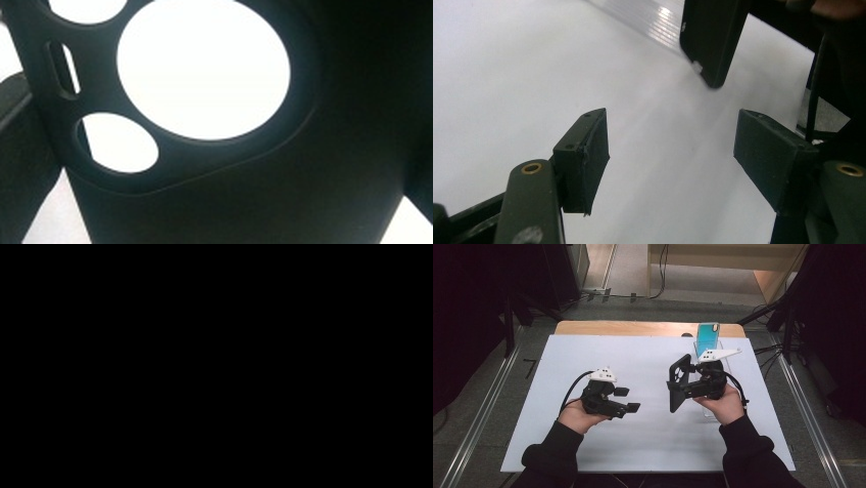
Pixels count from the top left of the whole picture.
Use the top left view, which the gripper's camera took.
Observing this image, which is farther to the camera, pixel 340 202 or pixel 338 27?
pixel 340 202

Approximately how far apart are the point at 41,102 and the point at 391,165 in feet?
0.251

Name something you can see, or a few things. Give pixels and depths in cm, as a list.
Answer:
- case (310, 14): 6.6 cm

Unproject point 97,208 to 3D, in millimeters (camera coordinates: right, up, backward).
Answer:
(-29, -21, -94)

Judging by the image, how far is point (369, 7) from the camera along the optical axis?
65mm

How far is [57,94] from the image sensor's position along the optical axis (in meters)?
0.078

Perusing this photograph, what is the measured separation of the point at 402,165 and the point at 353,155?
12 mm

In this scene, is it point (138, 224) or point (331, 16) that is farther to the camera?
point (138, 224)

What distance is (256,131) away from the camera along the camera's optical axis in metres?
0.081

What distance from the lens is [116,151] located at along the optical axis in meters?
0.304

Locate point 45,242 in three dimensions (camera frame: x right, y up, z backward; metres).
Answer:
(-0.122, -0.086, -0.270)

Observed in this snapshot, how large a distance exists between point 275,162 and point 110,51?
4.1cm

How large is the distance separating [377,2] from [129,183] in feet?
0.206

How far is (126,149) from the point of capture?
0.304 meters

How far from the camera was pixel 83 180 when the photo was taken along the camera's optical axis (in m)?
0.090

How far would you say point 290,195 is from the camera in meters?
0.088

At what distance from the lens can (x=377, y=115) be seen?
0.253 ft

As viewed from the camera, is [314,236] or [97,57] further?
[314,236]
